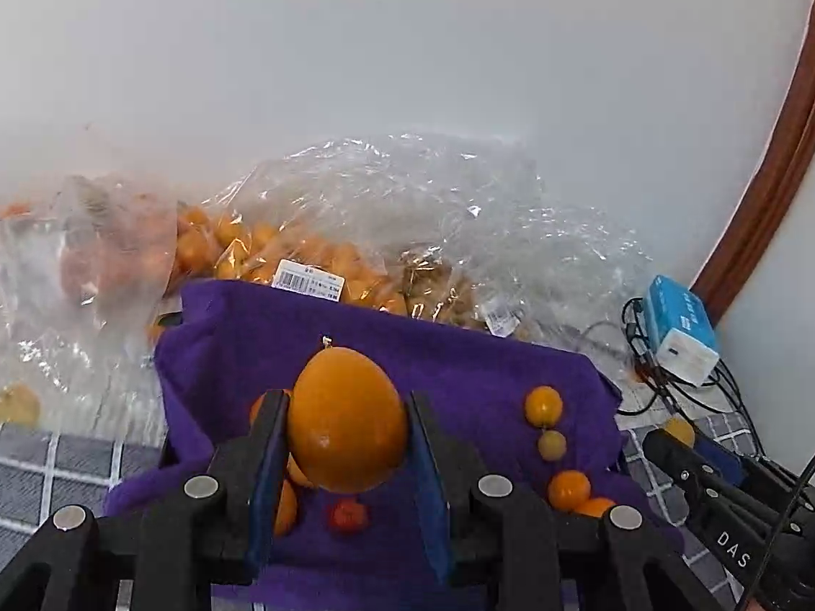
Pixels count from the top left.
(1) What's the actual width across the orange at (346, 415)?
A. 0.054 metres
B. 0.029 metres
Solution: B.
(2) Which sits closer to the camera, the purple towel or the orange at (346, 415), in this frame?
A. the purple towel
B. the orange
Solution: B.
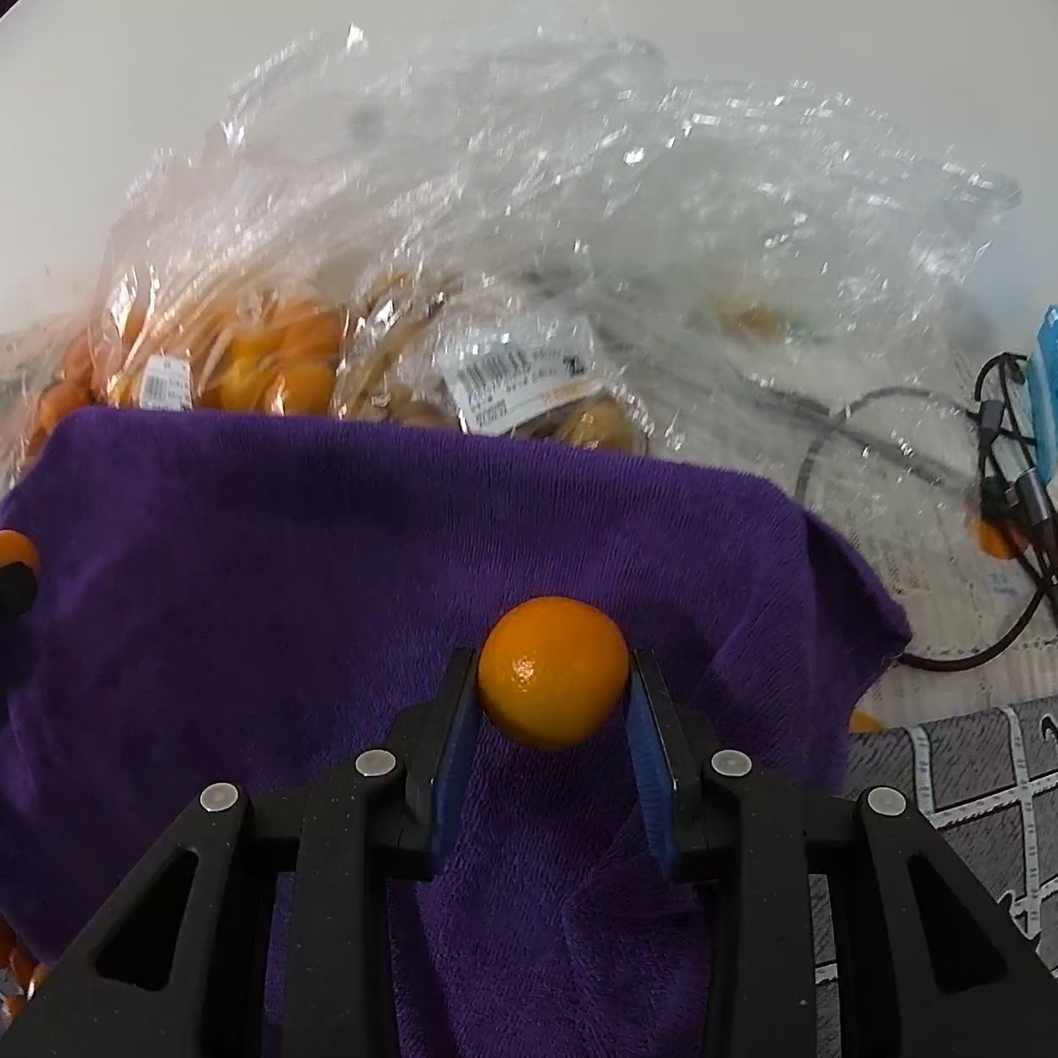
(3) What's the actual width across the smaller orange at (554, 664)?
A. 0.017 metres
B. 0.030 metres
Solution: B.
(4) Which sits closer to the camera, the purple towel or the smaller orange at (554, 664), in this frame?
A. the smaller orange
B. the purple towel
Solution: A.
